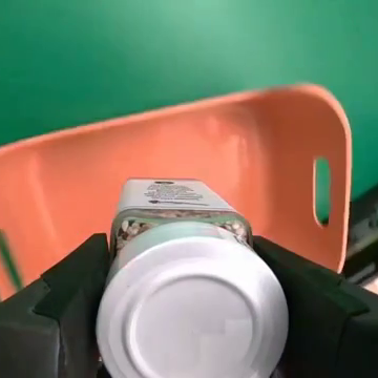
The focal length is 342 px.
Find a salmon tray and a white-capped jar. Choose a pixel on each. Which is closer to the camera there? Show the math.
Salmon tray: at (165, 158), depth ≈ 25.0 cm
White-capped jar: at (191, 304), depth ≈ 7.4 cm
Depths: 7.4 < 25.0
Answer: white-capped jar
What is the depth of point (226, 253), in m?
0.074
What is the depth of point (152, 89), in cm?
23.3
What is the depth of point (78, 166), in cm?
24.7
